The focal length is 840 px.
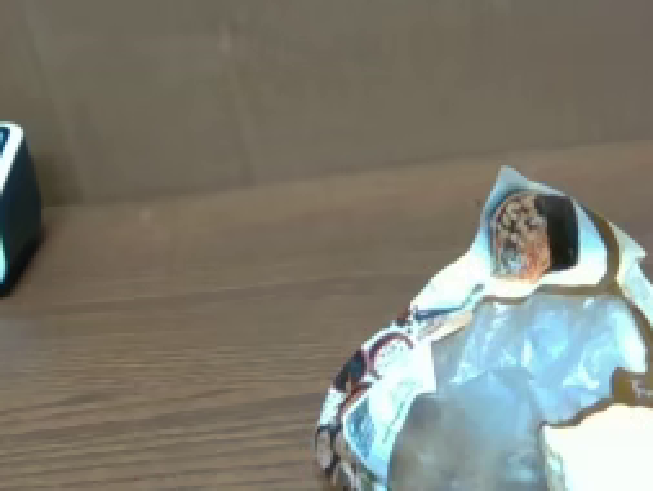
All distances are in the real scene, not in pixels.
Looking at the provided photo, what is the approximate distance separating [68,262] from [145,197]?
0.345 ft

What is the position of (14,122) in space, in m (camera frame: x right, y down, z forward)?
(-0.253, -0.100, 0.651)

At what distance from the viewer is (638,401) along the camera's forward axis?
22.9cm

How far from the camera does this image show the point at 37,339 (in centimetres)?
49.4

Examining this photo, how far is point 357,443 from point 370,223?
25.4 centimetres

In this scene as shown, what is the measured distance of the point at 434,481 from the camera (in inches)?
11.23

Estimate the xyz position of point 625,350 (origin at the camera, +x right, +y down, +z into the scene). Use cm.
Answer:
(8.3, 2.9, 24.9)

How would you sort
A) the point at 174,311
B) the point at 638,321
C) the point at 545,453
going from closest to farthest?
the point at 545,453, the point at 638,321, the point at 174,311

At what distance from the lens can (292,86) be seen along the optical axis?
610mm

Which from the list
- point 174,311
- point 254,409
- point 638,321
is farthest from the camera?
point 174,311

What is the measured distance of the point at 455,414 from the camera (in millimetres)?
277

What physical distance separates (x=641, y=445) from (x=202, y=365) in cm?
26.9

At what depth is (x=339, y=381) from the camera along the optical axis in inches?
14.00

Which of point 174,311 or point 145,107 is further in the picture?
point 145,107

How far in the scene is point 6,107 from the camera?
645 millimetres

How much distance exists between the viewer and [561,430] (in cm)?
22.8

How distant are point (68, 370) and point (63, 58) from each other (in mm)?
274

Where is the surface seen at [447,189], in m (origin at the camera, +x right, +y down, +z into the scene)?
(0.079, -0.038, 0.582)

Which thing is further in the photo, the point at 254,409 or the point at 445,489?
the point at 254,409

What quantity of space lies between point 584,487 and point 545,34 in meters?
0.423

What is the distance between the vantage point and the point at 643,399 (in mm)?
230

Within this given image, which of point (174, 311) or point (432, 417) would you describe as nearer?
point (432, 417)

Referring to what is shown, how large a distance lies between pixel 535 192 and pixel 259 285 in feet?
0.780
